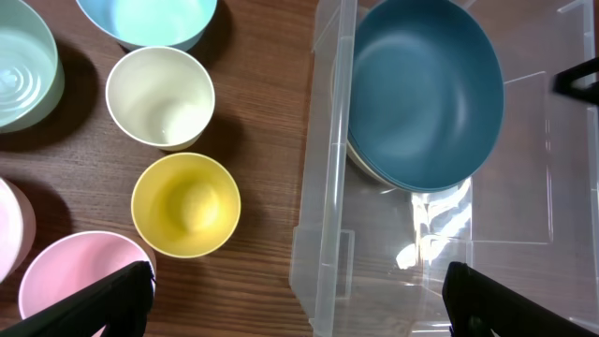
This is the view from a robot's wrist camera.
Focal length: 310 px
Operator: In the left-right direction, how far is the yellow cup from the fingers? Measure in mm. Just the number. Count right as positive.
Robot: -112
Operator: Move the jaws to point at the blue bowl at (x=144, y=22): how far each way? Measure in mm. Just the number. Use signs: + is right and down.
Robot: [-158, -71]
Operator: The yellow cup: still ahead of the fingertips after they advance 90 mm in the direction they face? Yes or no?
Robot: Yes
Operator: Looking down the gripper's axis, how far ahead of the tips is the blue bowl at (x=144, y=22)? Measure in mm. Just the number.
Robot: 269
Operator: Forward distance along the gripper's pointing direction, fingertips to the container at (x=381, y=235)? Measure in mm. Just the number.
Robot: 215
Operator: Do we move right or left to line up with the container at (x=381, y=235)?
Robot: right
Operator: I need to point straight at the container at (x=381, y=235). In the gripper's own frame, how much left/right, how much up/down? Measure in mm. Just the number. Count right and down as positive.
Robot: [95, 154]
